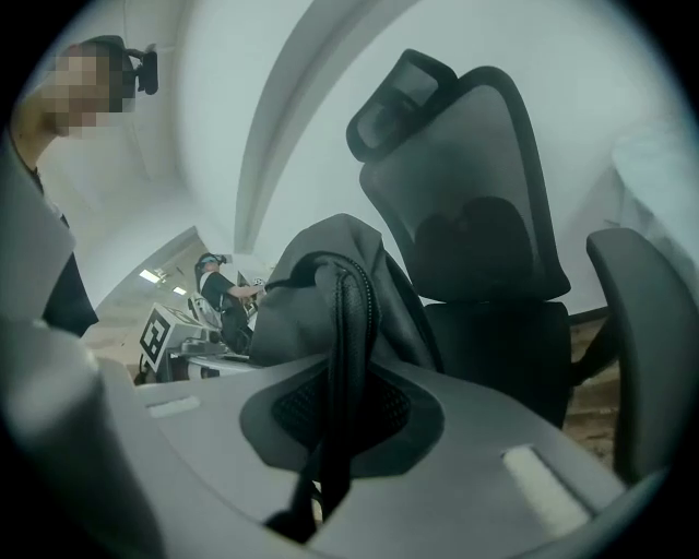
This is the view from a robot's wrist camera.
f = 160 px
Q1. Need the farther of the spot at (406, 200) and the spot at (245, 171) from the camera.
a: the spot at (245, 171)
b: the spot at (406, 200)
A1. a

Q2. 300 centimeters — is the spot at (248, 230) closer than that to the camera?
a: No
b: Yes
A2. b

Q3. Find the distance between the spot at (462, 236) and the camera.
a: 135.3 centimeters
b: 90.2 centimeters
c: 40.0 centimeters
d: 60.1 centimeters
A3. c

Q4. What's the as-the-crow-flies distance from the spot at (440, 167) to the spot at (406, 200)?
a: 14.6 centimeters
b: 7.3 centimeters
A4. a

